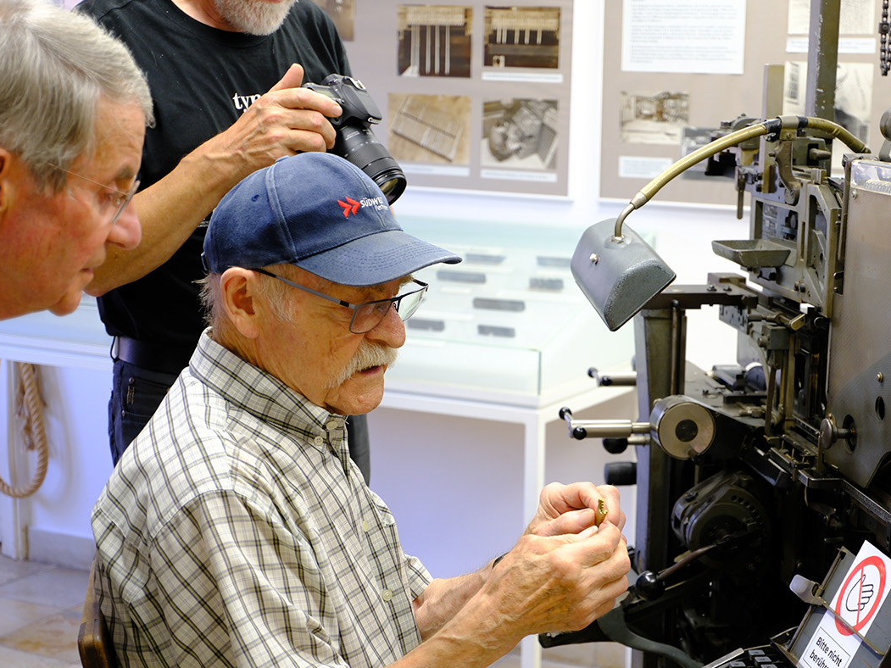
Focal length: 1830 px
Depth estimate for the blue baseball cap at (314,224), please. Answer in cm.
188.1 centimeters from the camera.
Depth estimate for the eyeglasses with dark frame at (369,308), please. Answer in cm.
191.4 centimeters from the camera.
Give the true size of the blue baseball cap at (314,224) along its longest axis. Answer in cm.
I'd guess 25.7 centimeters.
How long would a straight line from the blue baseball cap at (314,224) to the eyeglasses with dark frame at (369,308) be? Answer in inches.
It comes to 4.1 inches.
